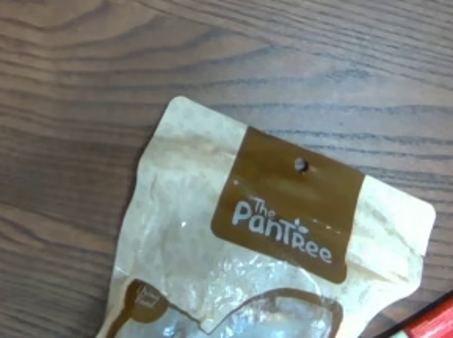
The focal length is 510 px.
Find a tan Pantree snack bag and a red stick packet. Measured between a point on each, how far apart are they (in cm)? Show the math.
Tan Pantree snack bag: pixel (273, 241), depth ≈ 24.6 cm
Red stick packet: pixel (444, 335), depth ≈ 26.6 cm
Difference in the image plane ≈ 10.8 cm
Depth difference = 26.6 - 24.6 = 2.0 cm
Total distance = √(difference in the image plane² + depth difference²) = √(10.8² + 2.0²) = 11.0 cm
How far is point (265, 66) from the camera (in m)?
0.284
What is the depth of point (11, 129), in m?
0.277
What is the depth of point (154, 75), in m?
0.282
